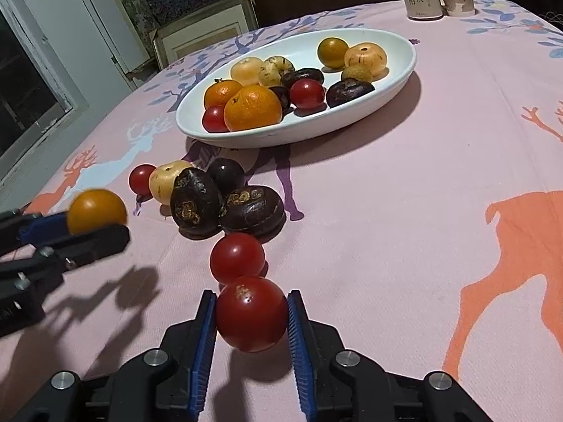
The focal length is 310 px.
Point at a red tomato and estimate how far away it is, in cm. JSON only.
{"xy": [251, 306], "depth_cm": 10.6}
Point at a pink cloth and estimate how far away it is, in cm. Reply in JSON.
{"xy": [381, 242], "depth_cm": 15.8}
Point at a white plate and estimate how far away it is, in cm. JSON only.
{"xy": [299, 48], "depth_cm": 37.1}
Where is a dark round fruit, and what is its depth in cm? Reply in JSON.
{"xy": [226, 172], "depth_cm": 22.5}
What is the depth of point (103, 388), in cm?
6.7
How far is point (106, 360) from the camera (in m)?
0.17
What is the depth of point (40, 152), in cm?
116.6
